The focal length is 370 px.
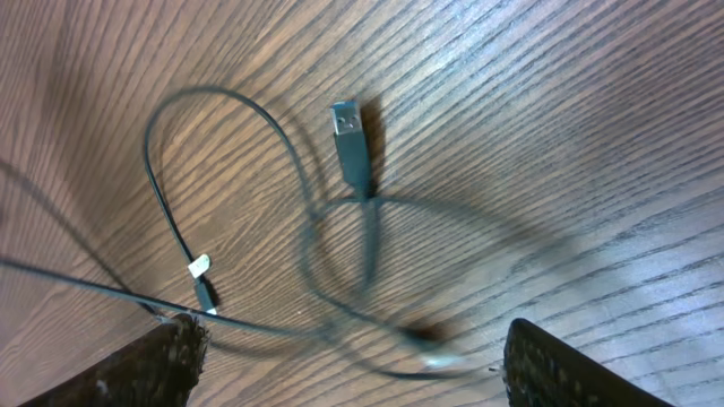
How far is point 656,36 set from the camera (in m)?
0.13

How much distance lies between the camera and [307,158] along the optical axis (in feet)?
0.67

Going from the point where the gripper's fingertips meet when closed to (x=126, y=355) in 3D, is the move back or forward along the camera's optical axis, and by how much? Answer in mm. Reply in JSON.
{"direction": "back", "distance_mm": 25}

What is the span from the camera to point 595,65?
0.14m

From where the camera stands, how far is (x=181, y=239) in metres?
0.27

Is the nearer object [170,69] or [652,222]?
[652,222]

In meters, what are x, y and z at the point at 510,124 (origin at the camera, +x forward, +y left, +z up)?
(0.156, -0.065, 0.033)

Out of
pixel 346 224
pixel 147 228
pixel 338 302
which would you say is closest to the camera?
pixel 346 224

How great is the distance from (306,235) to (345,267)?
0.03 meters

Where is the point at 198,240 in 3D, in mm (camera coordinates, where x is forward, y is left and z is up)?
(265, 116, -28)

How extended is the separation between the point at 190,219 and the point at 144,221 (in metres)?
0.05

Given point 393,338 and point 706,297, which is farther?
point 393,338

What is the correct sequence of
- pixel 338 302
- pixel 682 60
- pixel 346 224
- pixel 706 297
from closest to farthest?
pixel 682 60 → pixel 706 297 → pixel 346 224 → pixel 338 302

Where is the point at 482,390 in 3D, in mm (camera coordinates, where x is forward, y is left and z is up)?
(206, -70, -107)

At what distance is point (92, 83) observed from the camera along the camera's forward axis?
10.10 inches

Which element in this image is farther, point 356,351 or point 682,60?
point 356,351

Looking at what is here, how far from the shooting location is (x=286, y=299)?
0.25m

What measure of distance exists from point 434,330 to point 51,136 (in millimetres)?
333

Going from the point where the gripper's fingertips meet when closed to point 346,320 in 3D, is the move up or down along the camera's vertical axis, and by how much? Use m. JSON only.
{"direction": "down", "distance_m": 0.040}

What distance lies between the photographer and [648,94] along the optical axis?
0.13m

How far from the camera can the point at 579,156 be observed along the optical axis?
0.15 meters

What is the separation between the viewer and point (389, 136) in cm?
18.0

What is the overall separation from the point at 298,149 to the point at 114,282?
0.820 feet

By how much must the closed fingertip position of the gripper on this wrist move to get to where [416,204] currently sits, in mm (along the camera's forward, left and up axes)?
(91, -29, 34)

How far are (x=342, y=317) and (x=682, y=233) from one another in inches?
6.88

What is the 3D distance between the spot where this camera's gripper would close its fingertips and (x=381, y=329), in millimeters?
135

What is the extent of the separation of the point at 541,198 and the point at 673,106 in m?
0.06
